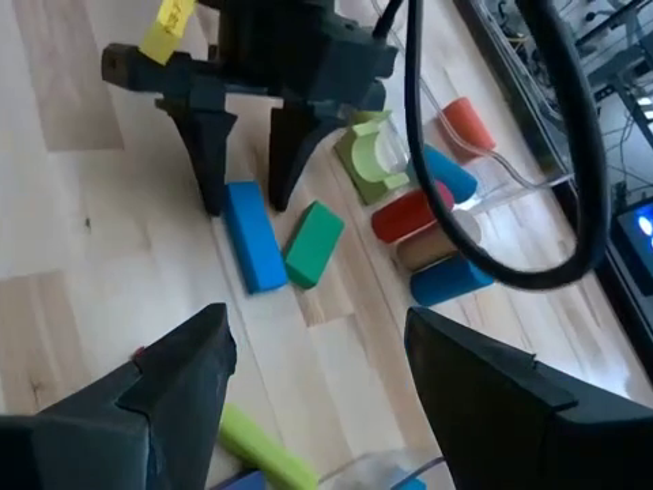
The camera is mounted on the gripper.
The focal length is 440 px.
to avoid bumping into the yellow-green cylinder at column 263, row 443, should the gripper go left or right?
a: right
b: left
a
how far and which way, in camera directions (left/right, up/down, forward/back), is the green block at column 314, row 242 from the yellow-green cylinder at column 263, row 443?
a: right 3.3 centimeters / down 10.8 centimeters / forward 7.8 centimeters
b: left 3.3 centimeters / down 10.8 centimeters / forward 7.8 centimeters
c: right 3.3 centimeters / up 10.8 centimeters / forward 7.8 centimeters
d: left 3.3 centimeters / up 10.8 centimeters / forward 7.8 centimeters
c
From the yellow-green cylinder at column 263, row 443, in which camera directions and by how much does the bar at column 255, row 242 lie? Left/right, up/down, forward/back please.
a: left 0.8 centimeters / up 10.7 centimeters / forward 5.5 centimeters
b: left 0.8 centimeters / down 10.7 centimeters / forward 5.5 centimeters
a
